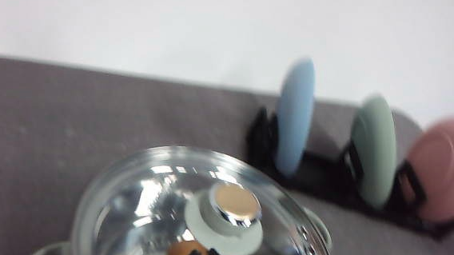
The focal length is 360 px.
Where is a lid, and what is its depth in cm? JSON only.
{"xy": [163, 197], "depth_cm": 40.7}
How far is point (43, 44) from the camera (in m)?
0.67
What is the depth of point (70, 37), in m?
0.68
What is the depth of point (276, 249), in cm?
40.8
